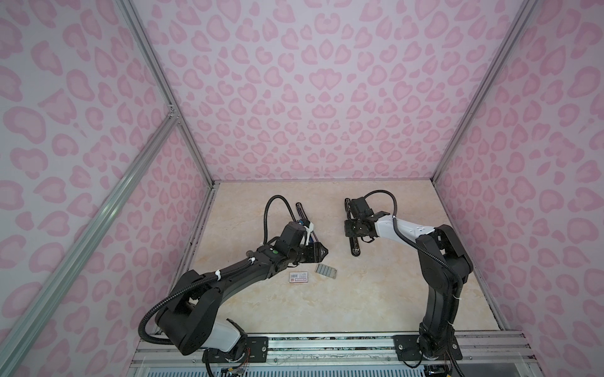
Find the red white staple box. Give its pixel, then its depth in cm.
(294, 277), 88.8 cm
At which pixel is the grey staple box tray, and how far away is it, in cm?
(326, 270), 91.8 cm
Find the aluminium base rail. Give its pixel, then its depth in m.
(275, 354), 0.744 m
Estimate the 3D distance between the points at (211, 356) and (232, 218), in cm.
53.6
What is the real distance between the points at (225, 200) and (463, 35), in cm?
113.9
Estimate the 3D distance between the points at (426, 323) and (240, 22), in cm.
106.4
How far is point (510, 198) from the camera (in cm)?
82.4
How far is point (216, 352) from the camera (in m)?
0.740
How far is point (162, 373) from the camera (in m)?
0.710
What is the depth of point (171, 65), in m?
0.829
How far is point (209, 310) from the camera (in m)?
0.429
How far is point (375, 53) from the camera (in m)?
0.827
